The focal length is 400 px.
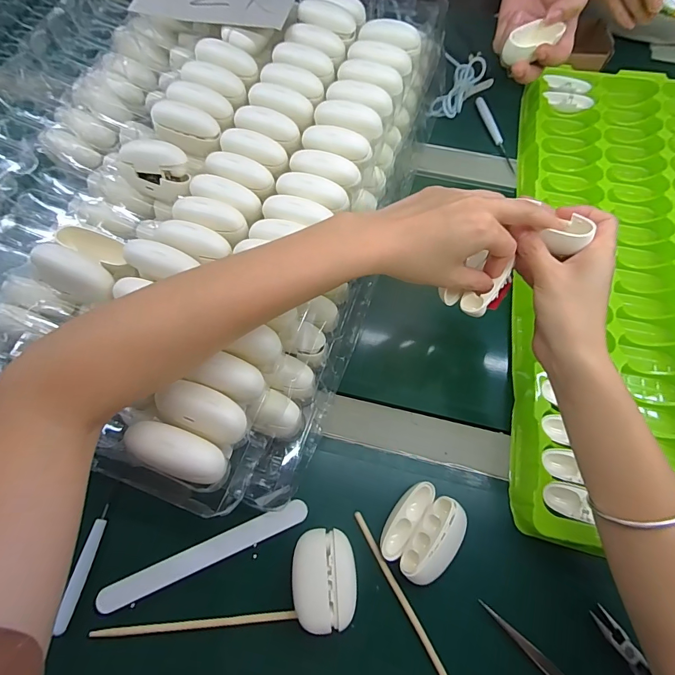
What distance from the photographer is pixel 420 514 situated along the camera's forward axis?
0.334 metres

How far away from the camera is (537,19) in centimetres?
39.5

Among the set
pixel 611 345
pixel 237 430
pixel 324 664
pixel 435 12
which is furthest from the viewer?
pixel 435 12

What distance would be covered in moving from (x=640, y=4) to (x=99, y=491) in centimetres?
74.9

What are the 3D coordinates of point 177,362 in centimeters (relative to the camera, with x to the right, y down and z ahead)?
(-9.6, 1.5, 23.9)

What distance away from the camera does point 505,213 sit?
10.79 inches

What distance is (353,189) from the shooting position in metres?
0.368

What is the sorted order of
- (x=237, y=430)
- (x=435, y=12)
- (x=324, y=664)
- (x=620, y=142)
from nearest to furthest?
(x=237, y=430)
(x=324, y=664)
(x=435, y=12)
(x=620, y=142)

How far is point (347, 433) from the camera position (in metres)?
0.371

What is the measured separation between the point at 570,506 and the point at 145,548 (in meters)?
0.353

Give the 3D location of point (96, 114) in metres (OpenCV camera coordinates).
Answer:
(-0.257, -0.238, 0.423)

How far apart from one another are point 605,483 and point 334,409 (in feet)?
0.703

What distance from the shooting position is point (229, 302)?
22.9 cm

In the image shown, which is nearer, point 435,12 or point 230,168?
point 230,168

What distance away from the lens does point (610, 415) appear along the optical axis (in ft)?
0.842

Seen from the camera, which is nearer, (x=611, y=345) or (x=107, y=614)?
(x=107, y=614)

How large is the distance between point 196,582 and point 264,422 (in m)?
0.146

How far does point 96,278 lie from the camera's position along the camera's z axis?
324 millimetres

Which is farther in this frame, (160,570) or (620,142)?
(620,142)

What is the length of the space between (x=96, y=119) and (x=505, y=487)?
0.553 m

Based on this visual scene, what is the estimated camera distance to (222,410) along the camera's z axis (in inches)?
10.82

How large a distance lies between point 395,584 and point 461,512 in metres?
0.079

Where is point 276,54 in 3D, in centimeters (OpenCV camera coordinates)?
(-6.6, -30.3, 42.3)
